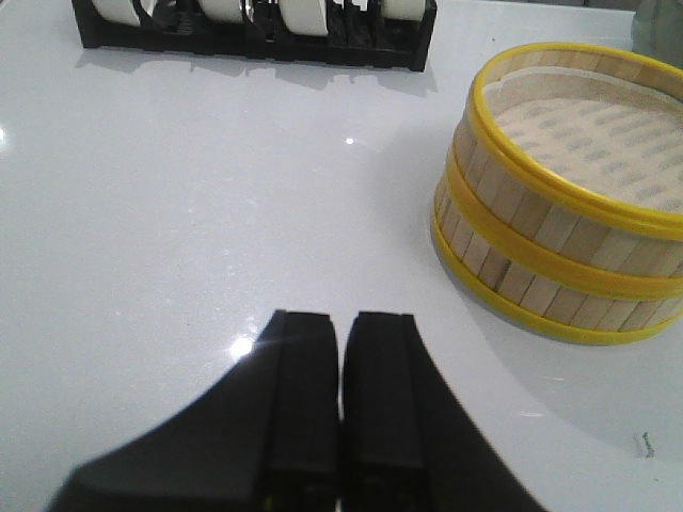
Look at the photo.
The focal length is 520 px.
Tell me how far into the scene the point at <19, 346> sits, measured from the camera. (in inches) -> 13.5 in
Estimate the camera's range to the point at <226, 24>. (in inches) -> 24.5 in
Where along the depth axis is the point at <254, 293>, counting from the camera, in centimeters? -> 39.2 cm
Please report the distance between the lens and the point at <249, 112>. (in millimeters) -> 555 mm
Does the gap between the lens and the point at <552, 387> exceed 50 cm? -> No
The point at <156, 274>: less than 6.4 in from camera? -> No
